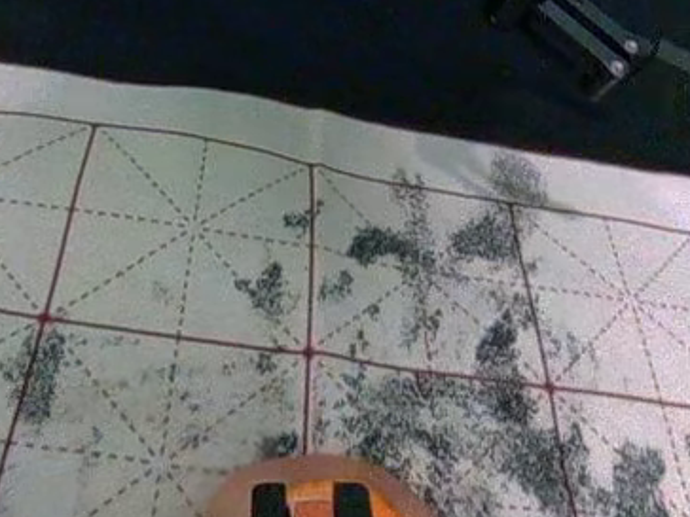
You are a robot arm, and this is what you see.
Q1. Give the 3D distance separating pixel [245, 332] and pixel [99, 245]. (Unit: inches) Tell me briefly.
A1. ~2.7 inches

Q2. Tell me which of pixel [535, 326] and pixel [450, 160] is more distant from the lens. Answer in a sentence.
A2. The farther one is pixel [450, 160].

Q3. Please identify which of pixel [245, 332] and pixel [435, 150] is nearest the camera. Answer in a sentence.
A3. Pixel [245, 332] is nearer.

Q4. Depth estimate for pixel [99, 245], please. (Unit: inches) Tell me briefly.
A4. About 11.3 inches.

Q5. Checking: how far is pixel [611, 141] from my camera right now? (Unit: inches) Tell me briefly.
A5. Estimated at 16.4 inches.

